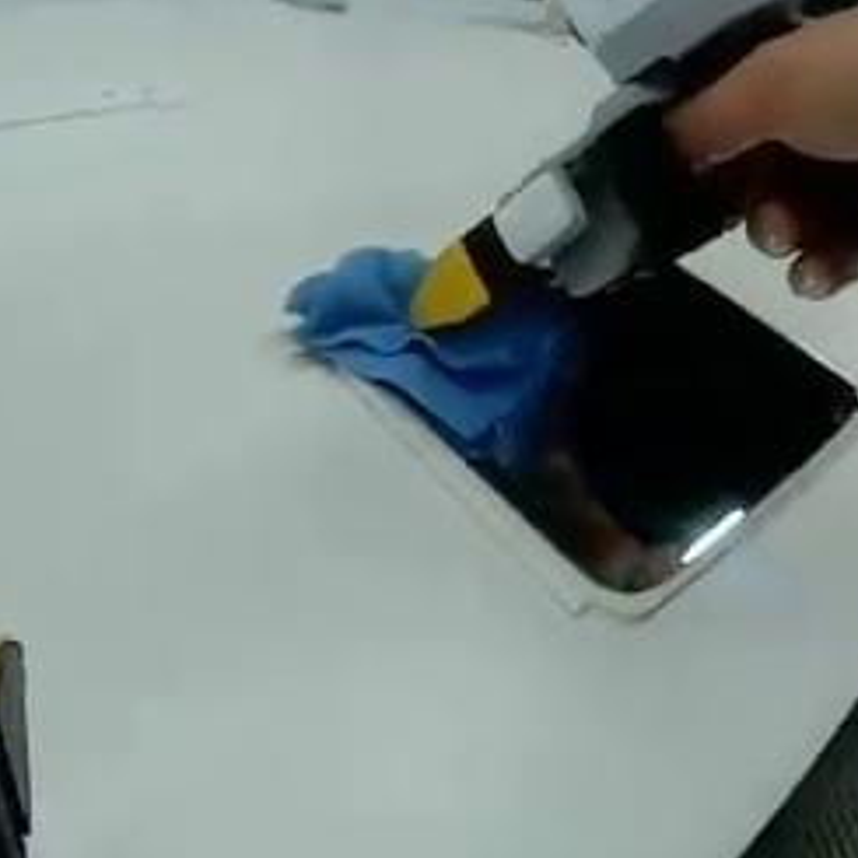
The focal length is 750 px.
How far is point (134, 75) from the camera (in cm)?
61.5
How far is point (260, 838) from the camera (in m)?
0.151
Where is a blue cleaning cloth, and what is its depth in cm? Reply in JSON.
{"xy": [485, 376], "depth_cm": 29.1}
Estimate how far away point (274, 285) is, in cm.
35.5
